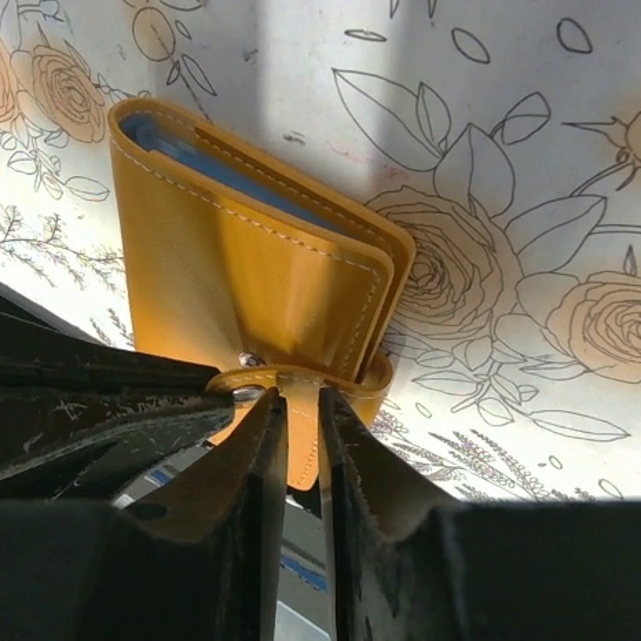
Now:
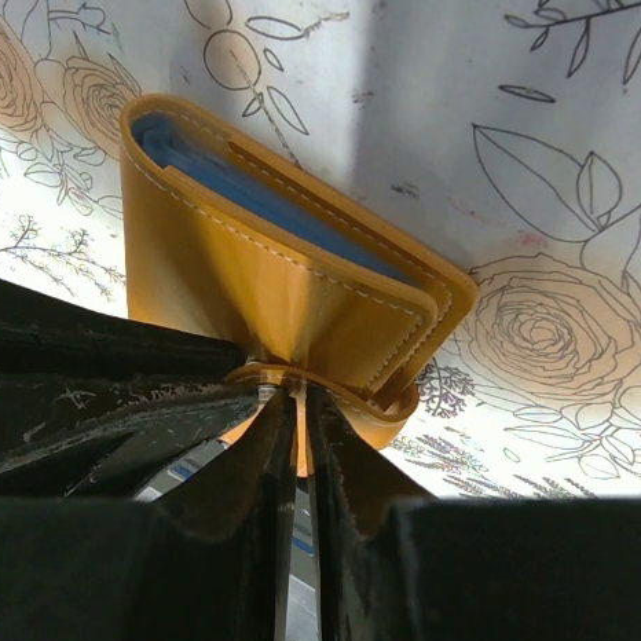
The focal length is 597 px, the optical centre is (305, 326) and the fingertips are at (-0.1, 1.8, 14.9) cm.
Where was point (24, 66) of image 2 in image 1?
[2, 59]
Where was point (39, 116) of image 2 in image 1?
[16, 105]
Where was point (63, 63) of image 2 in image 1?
[31, 53]
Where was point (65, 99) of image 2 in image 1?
[34, 86]
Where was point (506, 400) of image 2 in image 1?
[408, 347]
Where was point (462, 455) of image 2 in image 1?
[384, 417]
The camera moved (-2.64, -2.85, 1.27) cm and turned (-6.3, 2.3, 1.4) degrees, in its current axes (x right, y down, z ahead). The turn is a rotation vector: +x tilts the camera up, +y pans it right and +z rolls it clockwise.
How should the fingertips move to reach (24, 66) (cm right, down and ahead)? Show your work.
Match in image 1: (2, 59)
Lens distortion: small
Without the rotation = (2, 59) rotated by (6.3, -2.3, -1.4) degrees = (-56, -23)
Parallax in y = -23 - 66 = -89 px
Pixels from centre = -23 - 326 = -349 px
Depth = (focal length * move down - pixels from centre * move ahead) / parallax = (597 * (-2.85) - (-349) * 1.27) / (-89) = (-1701.45 - (-443.23)) / (-89) = -1258.22 / (-89) = 14.1 cm
Right of the camera = (x - centre x) * depth / focal length = (24 - 305) * 14.1 / 597 = -6.6 cm
Down from the camera = (y - centre y) * depth / focal length = (66 - 326) * 14.1 / 597 = -6.1 cm
Offset = (right, down, depth) - fingertips = (-6.6, -6.1, 14.1) - (-0.1, 1.8, 14.9) = (-6.5, -7.9, -0.8) cm
Would the fingertips close on that exact spot? no
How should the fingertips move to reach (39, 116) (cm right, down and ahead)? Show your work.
Match in image 1: (16, 105)
Lens distortion: small
Without the rotation = (16, 105) rotated by (6.3, -2.3, -1.4) degrees = (-36, 29)
Parallax in y = 29 - 116 = -87 px
Pixels from centre = 29 - 326 = -297 px
Depth = (focal length * move down - pixels from centre * move ahead) / parallax = (597 * (-2.85) - (-297) * 1.27) / (-87) = (-1701.45 - (-377.19)) / (-87) = -1324.26 / (-87) = 15.2 cm
Right of the camera = (x - centre x) * depth / focal length = (39 - 305) * 15.2 / 597 = -6.8 cm
Down from the camera = (y - centre y) * depth / focal length = (116 - 326) * 15.2 / 597 = -5.3 cm
Offset = (right, down, depth) - fingertips = (-6.8, -5.3, 15.2) - (-0.1, 1.8, 14.9) = (-6.7, -7.1, 0.3) cm
Would the fingertips close on that exact spot? no
